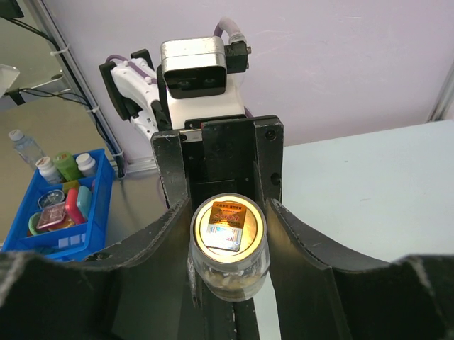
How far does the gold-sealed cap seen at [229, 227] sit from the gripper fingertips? 0.5 in away.
